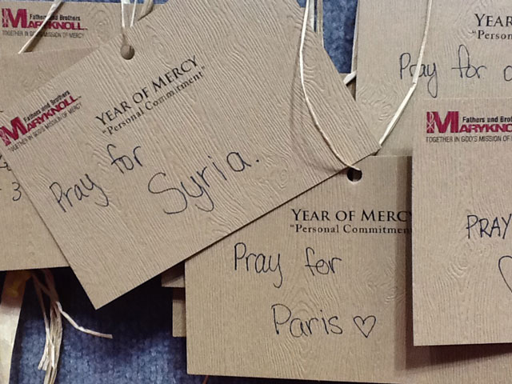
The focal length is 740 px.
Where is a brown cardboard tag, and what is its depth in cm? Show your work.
Position in the image: (309, 286)
Edges: (189, 371), (410, 213)
Apparent size = √((410 − 189)² + (371 − 213)²) = 272 px
Physical size ≈ 8.5 cm
Depth = focal length × physical size / apparent size = 740 × 8.5 / 272 = 23.1 cm
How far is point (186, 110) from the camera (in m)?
0.23
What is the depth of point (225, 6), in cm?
22.5
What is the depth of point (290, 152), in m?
0.23
